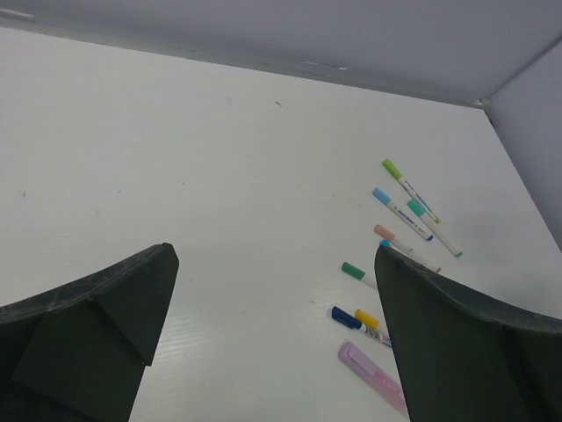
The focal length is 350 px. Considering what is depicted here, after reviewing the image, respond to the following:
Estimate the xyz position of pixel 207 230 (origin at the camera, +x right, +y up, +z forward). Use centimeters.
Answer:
(-9.4, -2.0, 41.9)

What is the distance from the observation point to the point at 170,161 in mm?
441

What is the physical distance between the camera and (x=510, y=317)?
0.073 m

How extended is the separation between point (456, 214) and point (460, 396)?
602mm

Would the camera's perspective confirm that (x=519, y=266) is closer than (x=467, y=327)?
No

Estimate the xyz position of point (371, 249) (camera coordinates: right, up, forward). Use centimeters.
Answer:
(12.6, -5.1, 50.4)

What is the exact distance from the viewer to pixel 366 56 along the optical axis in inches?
26.22

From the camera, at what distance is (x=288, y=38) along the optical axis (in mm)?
588

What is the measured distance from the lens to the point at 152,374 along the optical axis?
331 mm

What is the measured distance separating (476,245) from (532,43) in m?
0.488

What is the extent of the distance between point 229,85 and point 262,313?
354 millimetres

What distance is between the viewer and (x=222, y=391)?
0.348 meters

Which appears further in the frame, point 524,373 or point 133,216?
point 133,216

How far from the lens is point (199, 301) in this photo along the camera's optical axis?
1.243 ft

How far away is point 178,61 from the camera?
20.60 inches

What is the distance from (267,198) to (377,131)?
28.2cm

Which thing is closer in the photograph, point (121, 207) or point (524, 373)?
point (524, 373)
